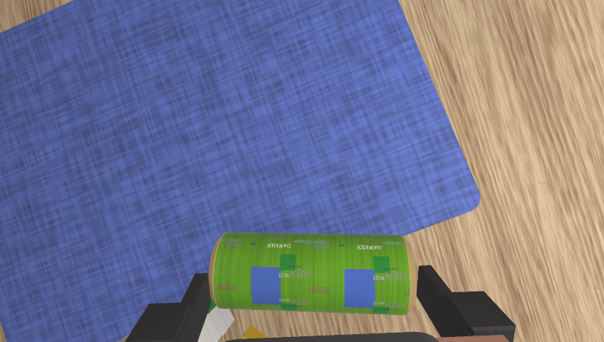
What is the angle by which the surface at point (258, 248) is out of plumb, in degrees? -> ~44°
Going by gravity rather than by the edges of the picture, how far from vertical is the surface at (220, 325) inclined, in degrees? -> ~0°
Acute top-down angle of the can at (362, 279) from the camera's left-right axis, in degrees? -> ~0°
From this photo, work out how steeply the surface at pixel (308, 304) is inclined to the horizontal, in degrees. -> ~38°
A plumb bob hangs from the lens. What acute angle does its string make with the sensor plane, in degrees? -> ~84°
